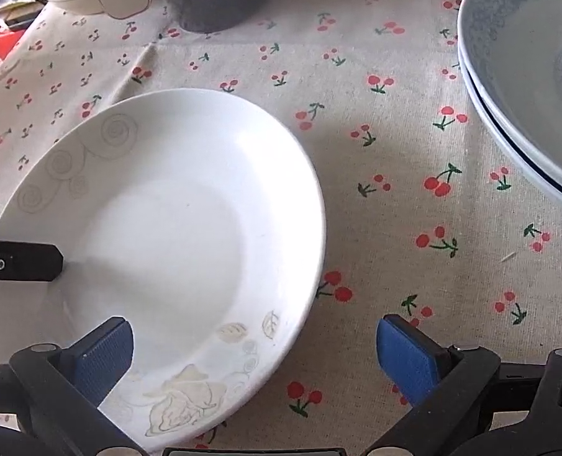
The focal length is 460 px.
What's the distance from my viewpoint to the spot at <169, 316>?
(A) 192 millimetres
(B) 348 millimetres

A

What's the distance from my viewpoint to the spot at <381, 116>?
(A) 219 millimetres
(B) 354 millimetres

A

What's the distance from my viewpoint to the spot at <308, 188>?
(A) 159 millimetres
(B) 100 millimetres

A

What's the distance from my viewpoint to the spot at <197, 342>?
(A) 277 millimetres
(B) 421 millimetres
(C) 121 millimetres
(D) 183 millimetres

D

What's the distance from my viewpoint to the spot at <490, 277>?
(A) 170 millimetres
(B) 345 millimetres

A

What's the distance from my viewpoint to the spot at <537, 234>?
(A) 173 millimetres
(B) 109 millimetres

A

